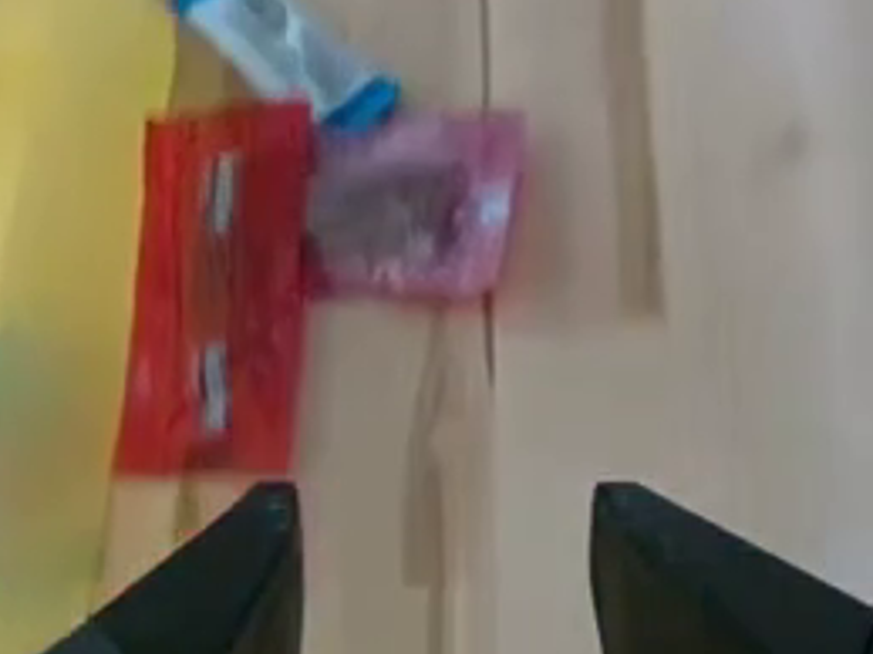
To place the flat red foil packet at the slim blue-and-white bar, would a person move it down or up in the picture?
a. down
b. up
b

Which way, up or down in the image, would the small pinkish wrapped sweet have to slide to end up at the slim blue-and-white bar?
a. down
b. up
b

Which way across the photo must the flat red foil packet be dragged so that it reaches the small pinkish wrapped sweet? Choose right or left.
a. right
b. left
a

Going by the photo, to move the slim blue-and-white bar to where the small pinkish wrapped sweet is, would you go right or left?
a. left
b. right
b

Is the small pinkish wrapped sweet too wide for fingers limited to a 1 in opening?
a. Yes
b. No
a

